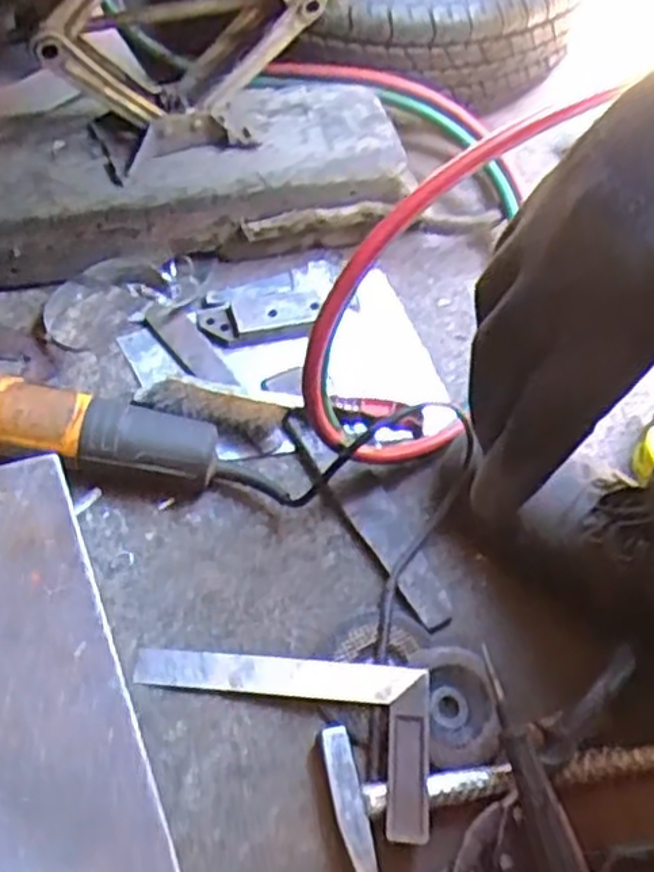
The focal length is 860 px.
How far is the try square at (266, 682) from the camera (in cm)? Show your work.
Edge pixels: (132, 679), (428, 701)
Real size ≈ 20.1 cm
Apparent size = √((428 − 132)² + (701 − 679)²) = 297 px
Depth = focal length × real size ÷ apparent size = 860 × 20.1 ÷ 297 = 58.2 cm
